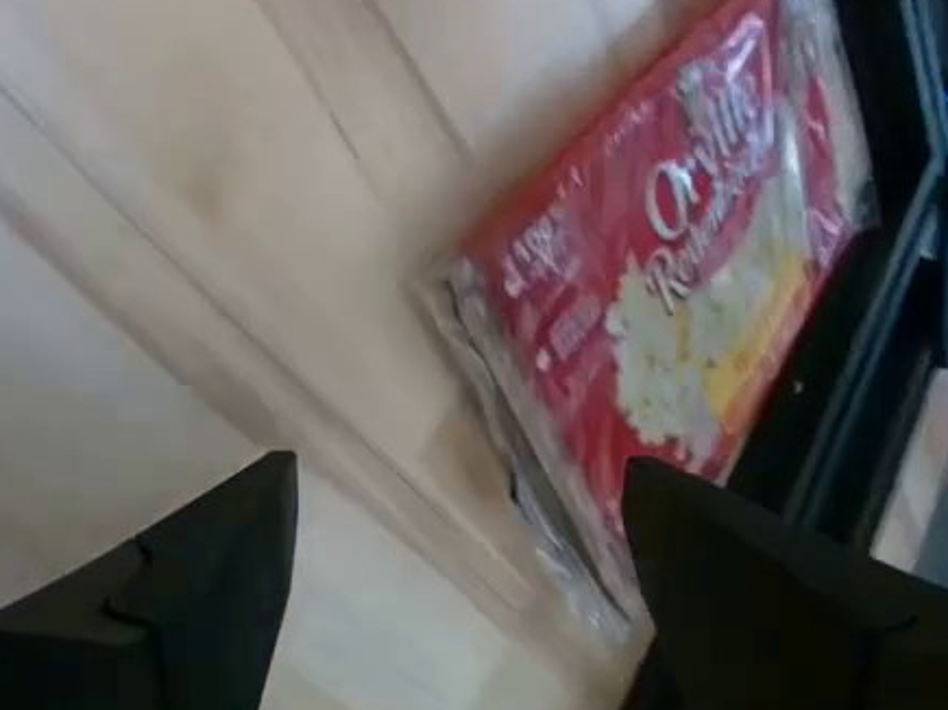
Operator: which direction should the robot hand go, and how much, to face the red popcorn packet located at (683, 314) straight on
Use inches.
Robot: 2.4 inches to the right, 0.2 inches up
Operator: How far in front of the end effector tip, along its axis, is the red popcorn packet located at (683, 314)? Use inches.
Robot: 3.0 inches
